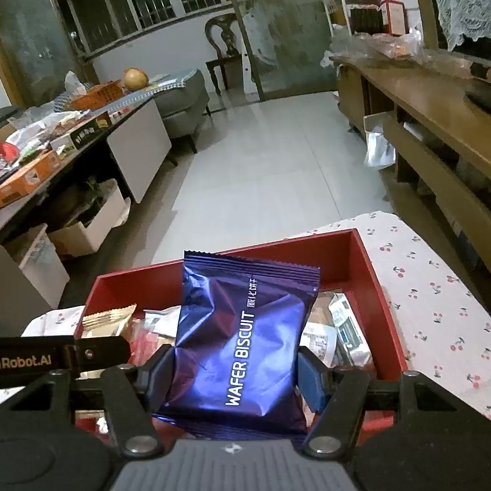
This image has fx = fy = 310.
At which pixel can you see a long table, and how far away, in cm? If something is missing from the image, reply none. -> (x=30, y=204), 54.9 cm
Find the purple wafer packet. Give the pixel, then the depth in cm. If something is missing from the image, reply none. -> (x=242, y=345), 13.9 cm
